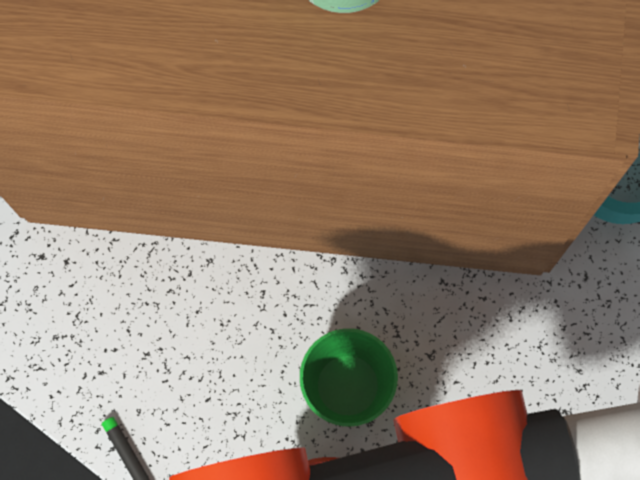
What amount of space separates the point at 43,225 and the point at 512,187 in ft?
1.79

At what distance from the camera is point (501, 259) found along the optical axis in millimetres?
1584

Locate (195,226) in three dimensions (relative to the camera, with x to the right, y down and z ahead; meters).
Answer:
(-0.113, -0.012, 1.585)

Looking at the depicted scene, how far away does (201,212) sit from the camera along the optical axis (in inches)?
59.67

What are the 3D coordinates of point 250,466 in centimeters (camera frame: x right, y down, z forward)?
(-4.8, 15.5, 119.9)

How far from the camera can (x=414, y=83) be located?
1.18 metres

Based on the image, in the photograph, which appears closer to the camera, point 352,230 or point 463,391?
point 352,230

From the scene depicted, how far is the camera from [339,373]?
5.334ft

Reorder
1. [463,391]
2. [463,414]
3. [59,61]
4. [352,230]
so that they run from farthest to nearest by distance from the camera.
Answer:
1. [463,391]
2. [352,230]
3. [463,414]
4. [59,61]

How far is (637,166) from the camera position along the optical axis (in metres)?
1.66

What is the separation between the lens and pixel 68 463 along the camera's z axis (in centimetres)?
228.5

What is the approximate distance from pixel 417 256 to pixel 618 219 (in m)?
0.19

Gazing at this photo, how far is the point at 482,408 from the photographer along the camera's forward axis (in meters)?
1.27

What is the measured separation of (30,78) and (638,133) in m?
0.41

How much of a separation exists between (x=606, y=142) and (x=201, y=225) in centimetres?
50.3

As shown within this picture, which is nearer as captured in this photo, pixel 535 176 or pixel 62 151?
pixel 535 176

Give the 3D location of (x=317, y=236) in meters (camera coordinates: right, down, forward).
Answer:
(-0.002, -0.003, 1.569)

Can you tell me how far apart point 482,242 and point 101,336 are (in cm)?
37.6

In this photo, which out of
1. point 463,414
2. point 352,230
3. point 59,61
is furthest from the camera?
point 352,230

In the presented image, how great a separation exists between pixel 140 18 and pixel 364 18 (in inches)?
6.00

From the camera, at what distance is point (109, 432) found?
1608 millimetres

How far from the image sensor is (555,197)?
130.9 centimetres
